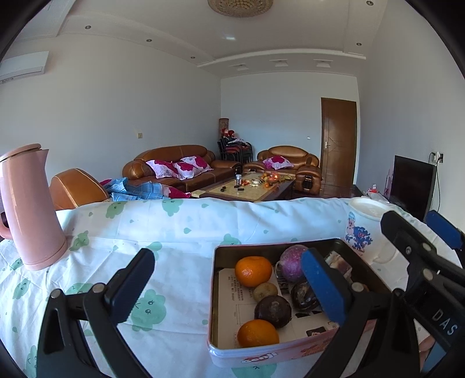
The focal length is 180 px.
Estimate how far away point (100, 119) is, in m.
1.839
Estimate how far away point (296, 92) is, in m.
3.462
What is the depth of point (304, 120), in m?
3.600
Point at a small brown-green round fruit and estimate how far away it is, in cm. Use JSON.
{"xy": [265, 289], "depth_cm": 18.2}
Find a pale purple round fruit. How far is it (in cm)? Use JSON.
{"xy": [289, 260], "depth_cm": 20.4}
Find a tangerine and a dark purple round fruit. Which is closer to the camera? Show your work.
Tangerine: at (252, 271), depth ~ 20.2 cm
Dark purple round fruit: at (273, 309), depth ~ 15.1 cm
Compare the depths: 15.1 < 20.2
Closer: dark purple round fruit
